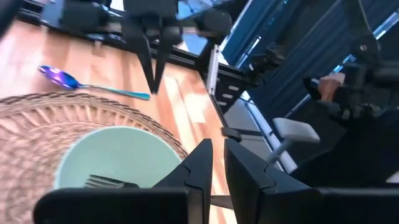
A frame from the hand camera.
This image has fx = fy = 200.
(1) is the spoon seen at (93, 87) on the gripper's right side
(yes/no)
Solution: No
(2) Is the spoon seen at (93, 87) beyond where the jaws end up after a 100 millimeters advance along their pointing direction? (yes/no)
Solution: Yes
